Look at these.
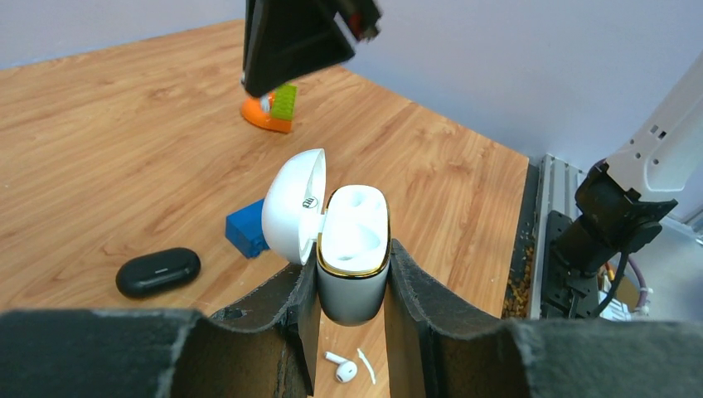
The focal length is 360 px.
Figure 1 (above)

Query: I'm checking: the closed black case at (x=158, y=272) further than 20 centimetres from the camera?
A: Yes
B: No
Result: A
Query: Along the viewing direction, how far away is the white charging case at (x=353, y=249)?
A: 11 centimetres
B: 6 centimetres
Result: A
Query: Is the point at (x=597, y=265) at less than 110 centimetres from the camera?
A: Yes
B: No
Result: A
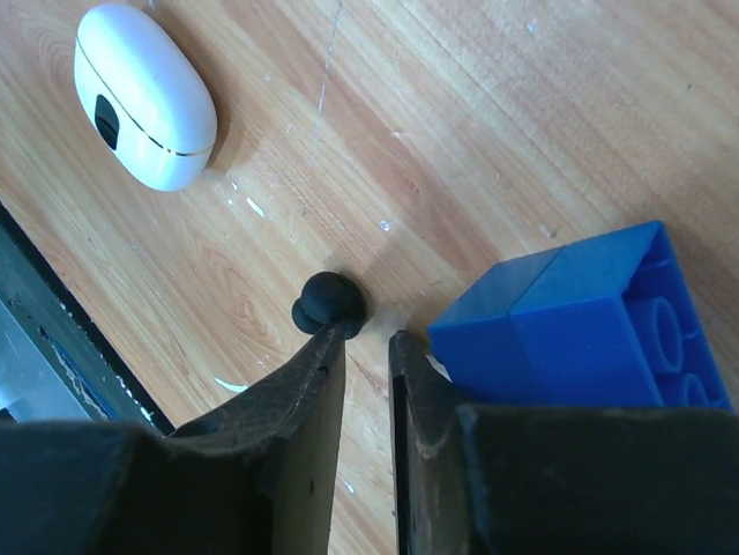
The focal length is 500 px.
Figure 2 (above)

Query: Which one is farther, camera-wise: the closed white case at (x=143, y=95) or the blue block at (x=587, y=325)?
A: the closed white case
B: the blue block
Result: A
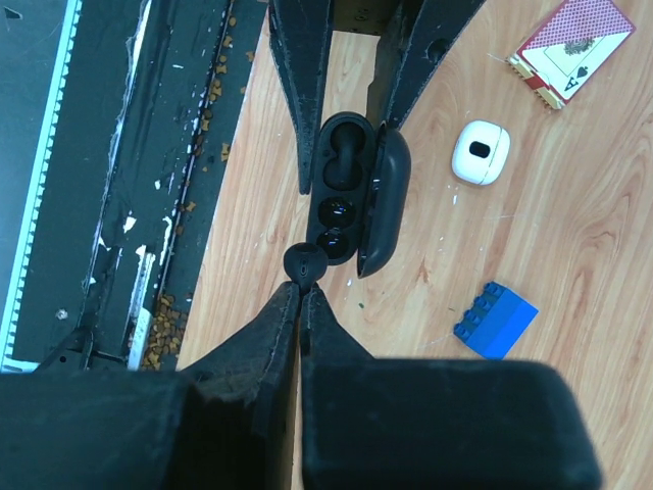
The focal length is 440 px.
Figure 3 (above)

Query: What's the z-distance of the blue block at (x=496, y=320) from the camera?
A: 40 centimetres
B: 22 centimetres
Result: A
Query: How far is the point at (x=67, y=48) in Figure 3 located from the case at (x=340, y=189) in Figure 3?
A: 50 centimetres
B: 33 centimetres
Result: B
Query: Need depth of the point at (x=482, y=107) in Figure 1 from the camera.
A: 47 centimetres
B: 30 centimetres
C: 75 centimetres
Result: C
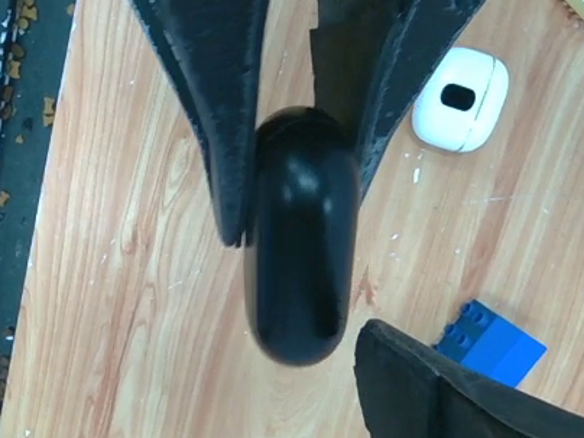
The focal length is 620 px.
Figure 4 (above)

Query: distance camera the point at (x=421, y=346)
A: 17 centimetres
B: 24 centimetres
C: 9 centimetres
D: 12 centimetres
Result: D
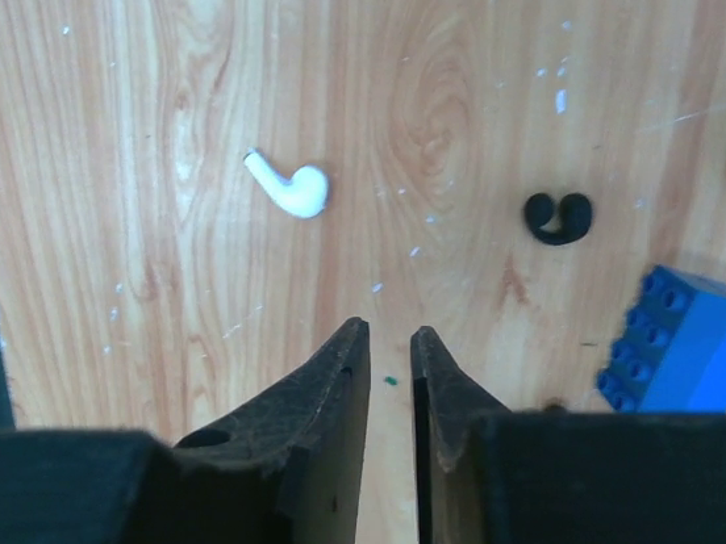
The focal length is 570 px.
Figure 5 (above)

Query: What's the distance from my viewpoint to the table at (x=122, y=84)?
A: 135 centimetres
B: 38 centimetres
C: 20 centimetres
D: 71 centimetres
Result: C
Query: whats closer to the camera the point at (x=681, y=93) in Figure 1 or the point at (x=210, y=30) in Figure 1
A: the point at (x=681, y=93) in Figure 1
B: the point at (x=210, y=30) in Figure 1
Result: A
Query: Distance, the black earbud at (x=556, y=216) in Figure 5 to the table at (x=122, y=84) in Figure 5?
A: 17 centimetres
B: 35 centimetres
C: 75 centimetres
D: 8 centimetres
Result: A
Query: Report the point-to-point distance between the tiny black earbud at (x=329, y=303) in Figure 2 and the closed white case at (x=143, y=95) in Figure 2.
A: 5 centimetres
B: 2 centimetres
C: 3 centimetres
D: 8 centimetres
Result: D
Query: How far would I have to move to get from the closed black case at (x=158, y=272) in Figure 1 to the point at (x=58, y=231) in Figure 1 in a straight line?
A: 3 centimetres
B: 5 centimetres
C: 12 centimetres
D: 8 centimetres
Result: C
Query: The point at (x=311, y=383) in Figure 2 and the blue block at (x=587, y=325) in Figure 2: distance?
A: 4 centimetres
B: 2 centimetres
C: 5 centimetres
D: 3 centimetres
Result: C
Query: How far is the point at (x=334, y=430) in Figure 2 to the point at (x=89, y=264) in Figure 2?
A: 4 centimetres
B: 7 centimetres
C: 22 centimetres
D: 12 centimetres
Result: C
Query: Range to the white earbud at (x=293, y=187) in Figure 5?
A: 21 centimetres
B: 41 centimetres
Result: A
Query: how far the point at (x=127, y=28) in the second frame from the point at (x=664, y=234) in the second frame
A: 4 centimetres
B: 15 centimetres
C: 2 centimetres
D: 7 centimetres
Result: B
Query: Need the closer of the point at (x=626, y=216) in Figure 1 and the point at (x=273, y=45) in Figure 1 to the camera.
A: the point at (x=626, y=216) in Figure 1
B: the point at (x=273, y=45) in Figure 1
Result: B
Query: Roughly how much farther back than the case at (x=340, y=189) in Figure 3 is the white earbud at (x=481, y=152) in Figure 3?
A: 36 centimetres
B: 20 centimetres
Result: B
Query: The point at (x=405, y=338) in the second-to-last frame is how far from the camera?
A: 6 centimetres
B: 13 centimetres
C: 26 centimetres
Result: B
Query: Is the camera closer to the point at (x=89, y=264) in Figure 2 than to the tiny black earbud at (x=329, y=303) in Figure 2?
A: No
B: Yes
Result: A
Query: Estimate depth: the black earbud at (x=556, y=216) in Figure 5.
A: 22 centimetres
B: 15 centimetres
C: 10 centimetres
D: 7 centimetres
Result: A
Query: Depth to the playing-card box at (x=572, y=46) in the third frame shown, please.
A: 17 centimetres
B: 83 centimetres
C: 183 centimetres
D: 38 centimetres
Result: D
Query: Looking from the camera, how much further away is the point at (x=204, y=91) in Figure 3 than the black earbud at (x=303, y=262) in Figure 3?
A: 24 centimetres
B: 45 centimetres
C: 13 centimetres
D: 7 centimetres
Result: A
